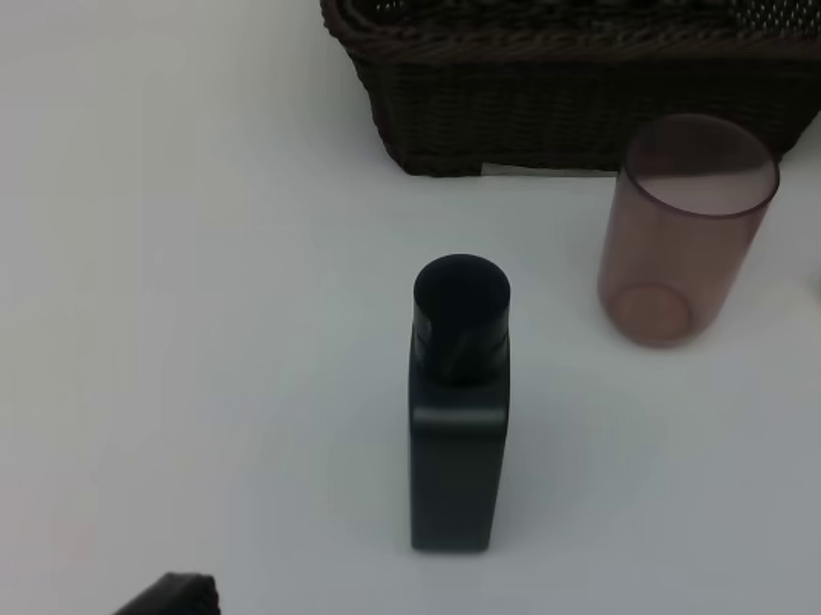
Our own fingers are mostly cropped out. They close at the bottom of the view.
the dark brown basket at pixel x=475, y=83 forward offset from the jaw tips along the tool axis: 15.1 in
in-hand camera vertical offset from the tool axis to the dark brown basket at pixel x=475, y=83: up by 1.0 in
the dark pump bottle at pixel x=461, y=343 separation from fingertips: 6.3 in
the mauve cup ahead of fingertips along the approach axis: 12.3 in
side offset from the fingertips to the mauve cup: right by 3.5 in
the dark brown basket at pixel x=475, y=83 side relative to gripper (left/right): left
